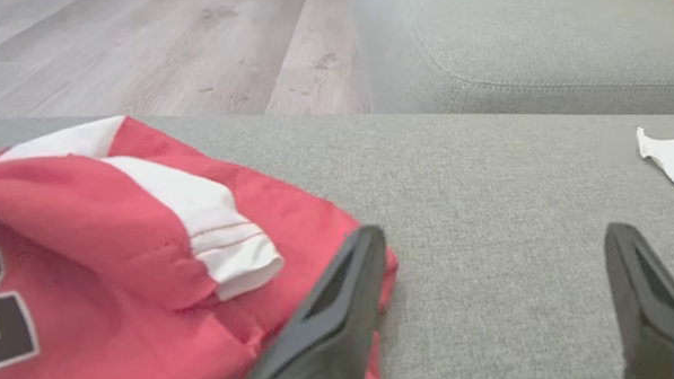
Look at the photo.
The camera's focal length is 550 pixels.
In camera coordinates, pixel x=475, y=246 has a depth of 254 mm.
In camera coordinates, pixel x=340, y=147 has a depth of 365 mm.
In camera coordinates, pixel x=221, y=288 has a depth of 173 mm.
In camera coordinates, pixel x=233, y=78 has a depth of 1490 mm.
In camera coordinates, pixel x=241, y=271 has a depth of 173 mm.
